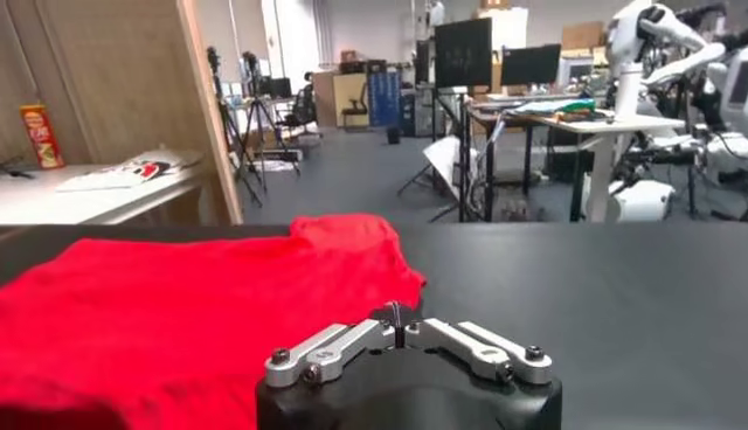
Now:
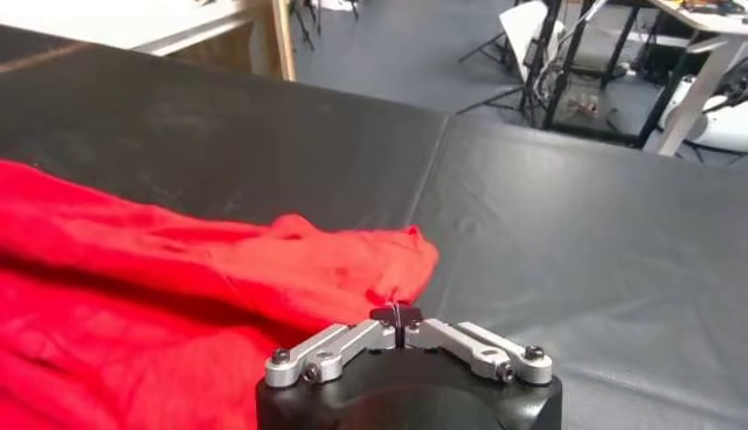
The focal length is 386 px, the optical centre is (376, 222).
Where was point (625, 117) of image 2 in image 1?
[553, 213]
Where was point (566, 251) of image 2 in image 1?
[532, 317]
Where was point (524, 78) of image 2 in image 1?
[457, 197]
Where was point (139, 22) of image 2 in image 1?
[88, 201]
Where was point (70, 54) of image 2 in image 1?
[17, 235]
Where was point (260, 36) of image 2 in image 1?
[207, 199]
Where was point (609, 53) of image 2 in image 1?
[521, 165]
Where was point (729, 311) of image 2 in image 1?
[697, 337]
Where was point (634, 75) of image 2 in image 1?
[547, 179]
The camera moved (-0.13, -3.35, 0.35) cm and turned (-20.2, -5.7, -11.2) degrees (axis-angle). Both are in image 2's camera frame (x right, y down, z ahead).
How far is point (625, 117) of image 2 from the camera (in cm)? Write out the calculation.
In image 1: (553, 213)
Lens distortion: small
With the camera's turn undone = (553, 213) rotated by (20.2, 5.7, 11.2) degrees = (627, 110)
Disparity in y = 110 − 117 = -7 px, too small to triangulate
Estimated depth ≈ 243.3 cm
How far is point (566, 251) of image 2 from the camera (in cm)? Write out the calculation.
In image 1: (532, 317)
Lens distortion: small
With the camera's turn undone = (532, 317) rotated by (20.2, 5.7, 11.2) degrees = (563, 213)
Disparity in y = 213 − 251 = -38 px
Pixels from centre = 213 − 222 = -9 px
Depth = (focal length × move down − pixels from centre × move ahead) / disparity = (386 × (-3.35) − (-9) × 0.35) / (-38) = (-1293.1 − (-3.15)) / (-38) = -1289.95 / (-38) = 33.9 cm
